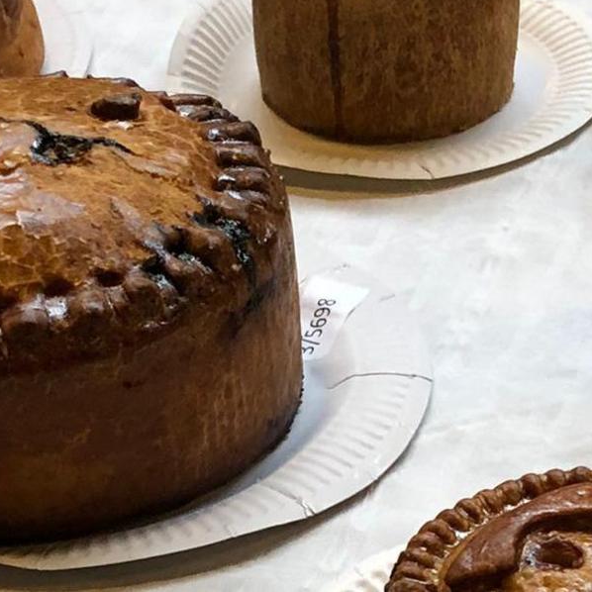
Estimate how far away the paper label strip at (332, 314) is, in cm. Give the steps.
Edges: (356, 285), (304, 361)
True span ≈ 3.7 cm
Span in the image = √((356 − 304)² + (361 − 285)²) = 92 px
Focal length ≈ 3880 px
Depth = focal length × true span / span in the image = 3880 × 3.7 / 92 = 156.0 cm
